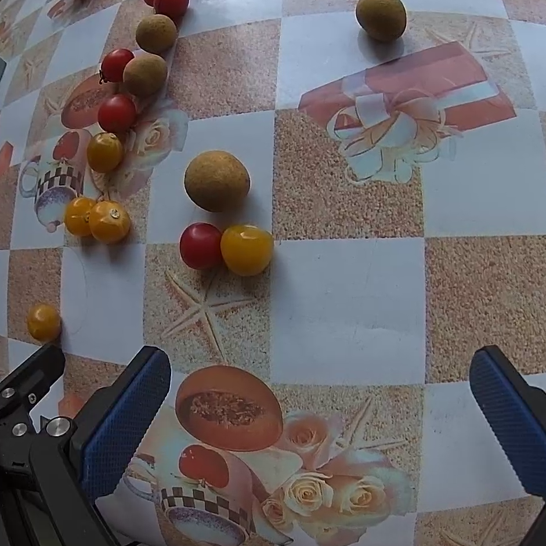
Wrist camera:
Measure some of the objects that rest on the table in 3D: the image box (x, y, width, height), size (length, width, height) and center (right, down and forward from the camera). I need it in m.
- brown round fruit: [184, 150, 67, 62]; [0.026, 0.024, 0.023]; [-0.022, -0.038, 0.151] m
- yellow cherry tomato: [220, 225, 53, 51]; [0.019, 0.018, 0.017]; [-0.009, -0.009, 0.149] m
- yellow cherry tomato: [89, 201, 42, 43]; [0.020, 0.018, 0.019]; [-0.082, -0.024, 0.168] m
- yellow cherry tomato: [64, 196, 31, 41]; [0.020, 0.015, 0.018]; [-0.104, -0.028, 0.175] m
- yellow cherry tomato: [86, 132, 38, 41]; [0.021, 0.017, 0.019]; [-0.090, -0.061, 0.172] m

